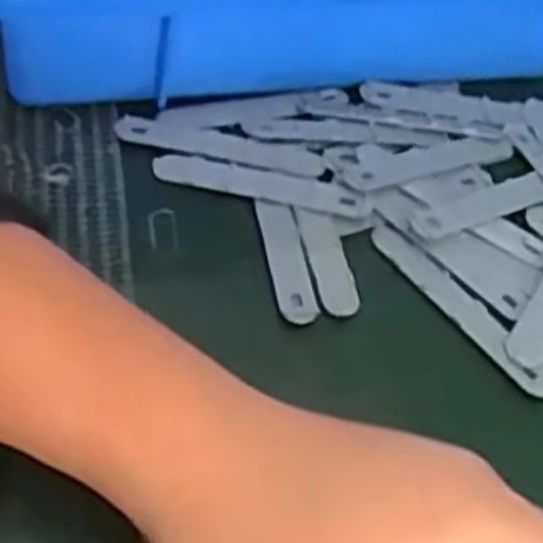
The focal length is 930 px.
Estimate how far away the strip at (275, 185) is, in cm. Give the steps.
Endpoints: (152, 164), (371, 206)
Actual span: about 9.8 cm
Apparent span = sqrt((371 - 152)^2 + (206 - 164)^2) = 223 px
Distance = focal length * actual span / apparent span = 930 * 9.8 / 223 = 40.9 cm
